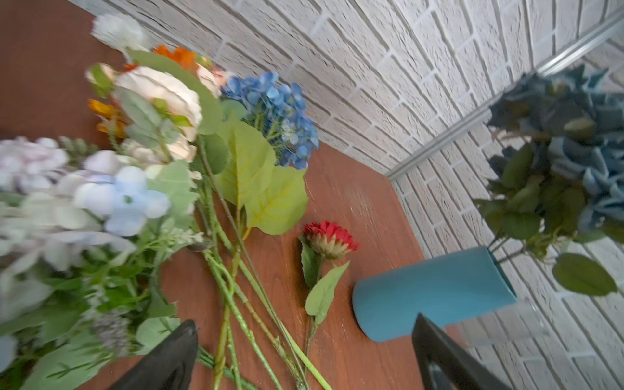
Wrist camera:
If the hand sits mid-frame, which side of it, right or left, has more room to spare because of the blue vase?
left

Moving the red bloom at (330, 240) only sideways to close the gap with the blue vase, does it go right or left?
right

